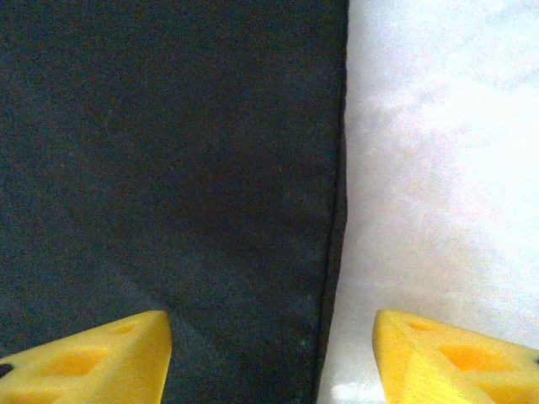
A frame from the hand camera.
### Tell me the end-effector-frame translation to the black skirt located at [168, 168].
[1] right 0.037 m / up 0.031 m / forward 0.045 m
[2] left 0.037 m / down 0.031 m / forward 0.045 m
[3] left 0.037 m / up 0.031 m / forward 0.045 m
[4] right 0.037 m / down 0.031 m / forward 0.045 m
3

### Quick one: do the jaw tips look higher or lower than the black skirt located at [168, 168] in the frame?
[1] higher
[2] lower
2

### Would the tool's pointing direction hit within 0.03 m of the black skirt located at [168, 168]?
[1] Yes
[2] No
2

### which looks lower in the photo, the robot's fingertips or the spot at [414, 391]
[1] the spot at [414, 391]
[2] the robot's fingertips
1

